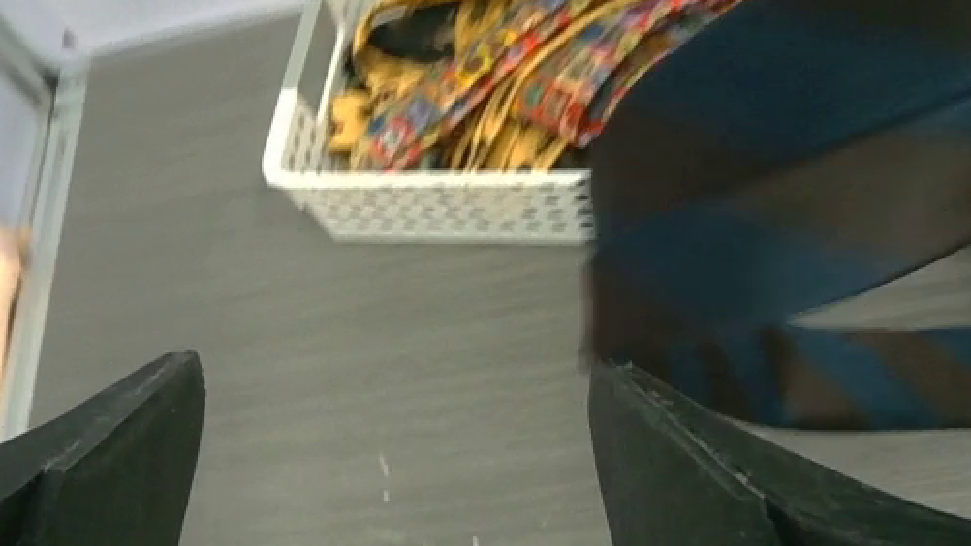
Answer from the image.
To center on the white basket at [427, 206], the arm must translate right.
The photo places the white basket at a depth of 47.7 centimeters.
